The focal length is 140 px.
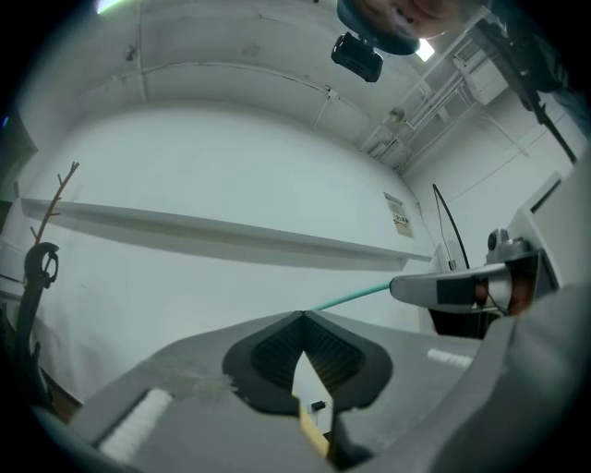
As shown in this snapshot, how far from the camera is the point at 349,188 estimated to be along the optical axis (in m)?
1.111

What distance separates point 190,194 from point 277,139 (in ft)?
2.804

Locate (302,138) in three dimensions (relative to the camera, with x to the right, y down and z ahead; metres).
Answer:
(0.051, -0.987, 1.208)

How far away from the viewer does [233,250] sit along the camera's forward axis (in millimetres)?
730

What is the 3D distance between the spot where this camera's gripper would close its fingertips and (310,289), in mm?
746

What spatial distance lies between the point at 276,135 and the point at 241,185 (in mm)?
722

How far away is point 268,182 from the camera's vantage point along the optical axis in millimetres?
821

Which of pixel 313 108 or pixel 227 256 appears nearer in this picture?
pixel 227 256

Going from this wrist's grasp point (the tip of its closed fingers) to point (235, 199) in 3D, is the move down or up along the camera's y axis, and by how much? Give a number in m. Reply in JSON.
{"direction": "up", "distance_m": 0.260}

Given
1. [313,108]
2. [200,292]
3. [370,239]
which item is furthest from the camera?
[313,108]

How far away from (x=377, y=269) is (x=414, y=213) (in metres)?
1.133

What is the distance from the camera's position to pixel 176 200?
57.4cm

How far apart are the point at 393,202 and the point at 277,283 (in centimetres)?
155.7

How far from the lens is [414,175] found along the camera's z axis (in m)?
1.692

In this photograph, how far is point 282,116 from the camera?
130.2 centimetres

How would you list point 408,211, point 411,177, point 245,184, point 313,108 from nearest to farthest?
point 245,184 → point 313,108 → point 408,211 → point 411,177

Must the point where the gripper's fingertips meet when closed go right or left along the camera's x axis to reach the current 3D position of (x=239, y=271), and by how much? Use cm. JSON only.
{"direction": "left", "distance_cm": 31.6}

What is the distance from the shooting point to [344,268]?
95.0 cm

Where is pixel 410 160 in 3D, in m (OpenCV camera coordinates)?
(1.771, -1.214, 1.660)

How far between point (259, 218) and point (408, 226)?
5.262 ft

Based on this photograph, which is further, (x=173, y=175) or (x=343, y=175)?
(x=343, y=175)

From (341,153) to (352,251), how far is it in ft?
3.539

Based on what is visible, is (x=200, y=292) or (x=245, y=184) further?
(x=245, y=184)

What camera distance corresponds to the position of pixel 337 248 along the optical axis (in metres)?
0.950

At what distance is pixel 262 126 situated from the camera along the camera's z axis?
1088 millimetres

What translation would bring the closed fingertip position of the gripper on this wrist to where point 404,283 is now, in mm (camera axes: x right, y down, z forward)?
(93, -10, 0)

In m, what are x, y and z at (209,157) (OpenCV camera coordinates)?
(-0.572, -0.522, 0.745)
